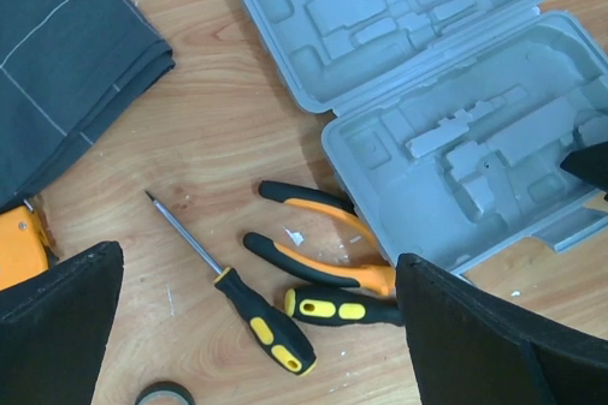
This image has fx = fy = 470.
Operator: If the robot turns its camera a little to the right, does the grey case at (397, 17) move toward the middle of the view?
Robot: yes
Operator: If the grey case at (397, 17) were knocked straight sideways toward the closer of the photo's left and right edges, which edge would it head for, left or right?
Robot: right
